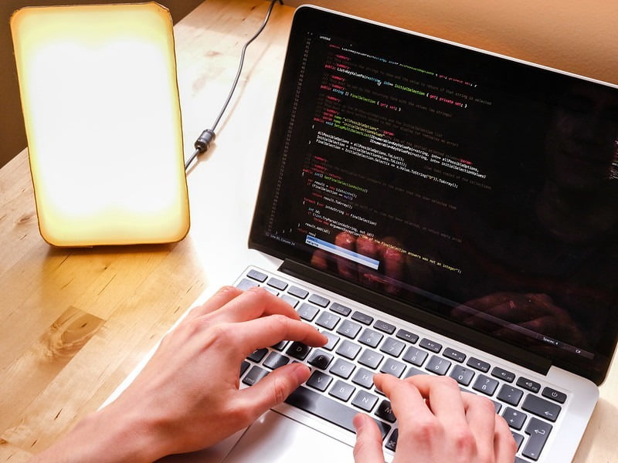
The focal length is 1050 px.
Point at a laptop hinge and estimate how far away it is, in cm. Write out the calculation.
Location: (418, 317)
Edges: (281, 264), (550, 366)
Apparent size = √((550 − 281)² + (366 − 264)²) = 288 px
Actual size ≈ 23.5 cm
Depth = focal length × actual size ÷ apparent size = 1050 × 23.5 ÷ 288 = 85.7 cm
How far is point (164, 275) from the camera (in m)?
0.919
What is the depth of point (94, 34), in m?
0.856
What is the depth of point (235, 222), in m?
0.968
